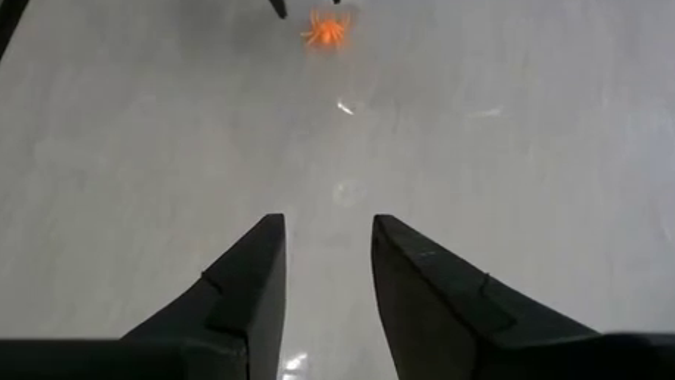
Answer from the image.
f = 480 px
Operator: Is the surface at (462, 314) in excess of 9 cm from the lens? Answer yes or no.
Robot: No.
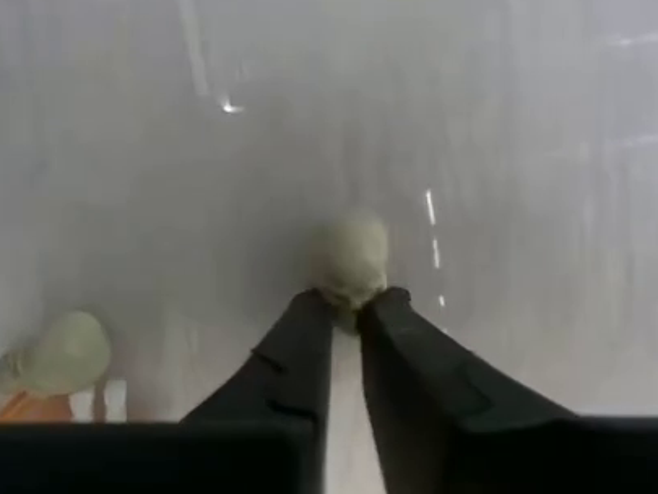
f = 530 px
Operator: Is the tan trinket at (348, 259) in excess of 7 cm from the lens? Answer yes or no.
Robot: Yes.
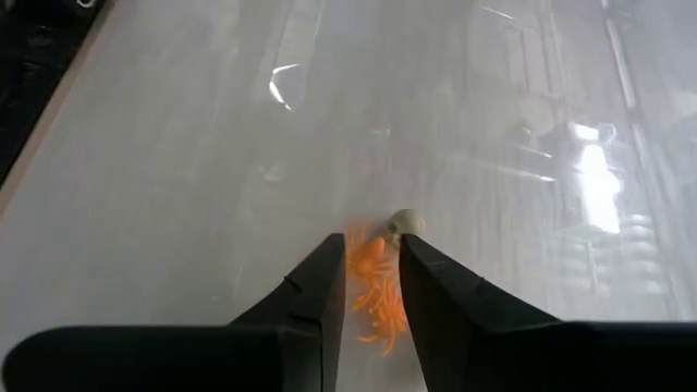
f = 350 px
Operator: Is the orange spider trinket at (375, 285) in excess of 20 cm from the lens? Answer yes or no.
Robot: No.
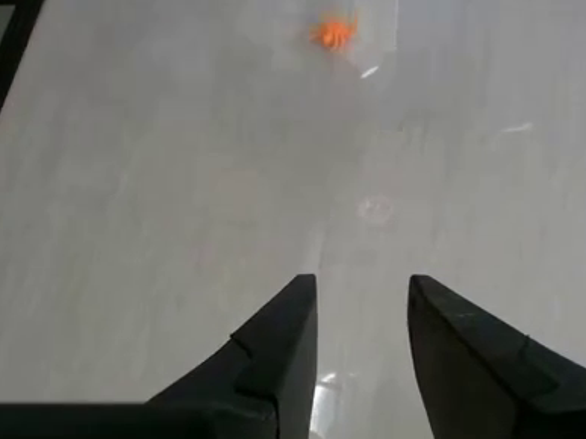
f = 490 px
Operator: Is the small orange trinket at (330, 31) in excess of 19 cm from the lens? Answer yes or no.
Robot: Yes.
